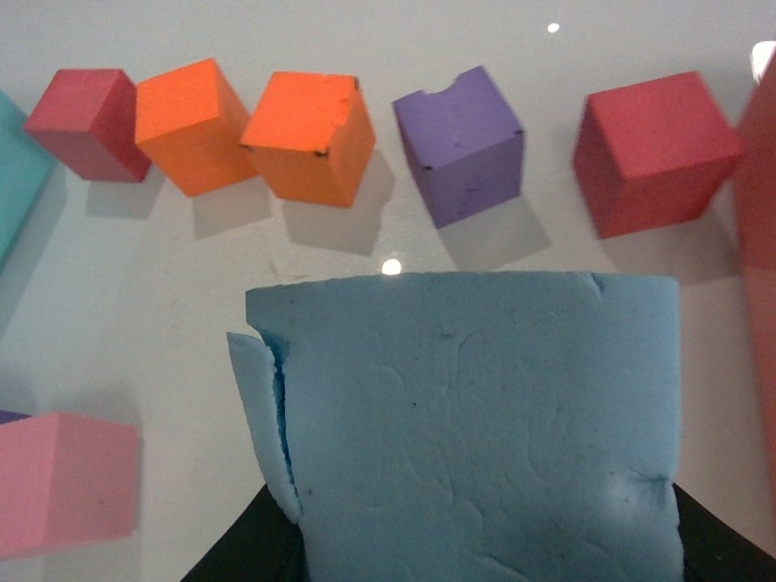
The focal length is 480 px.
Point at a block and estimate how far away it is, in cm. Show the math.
Location: (485, 424)
Endpoints: (250, 426), (680, 426)
Apparent span = 680 - 250 = 430 px
Physical span ≈ 6.1 cm
Depth = focal length × physical span / apparent span = 480 × 6.1 / 430 = 6.8 cm
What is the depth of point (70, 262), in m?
0.38
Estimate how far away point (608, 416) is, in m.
0.07
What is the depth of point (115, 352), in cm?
33.5
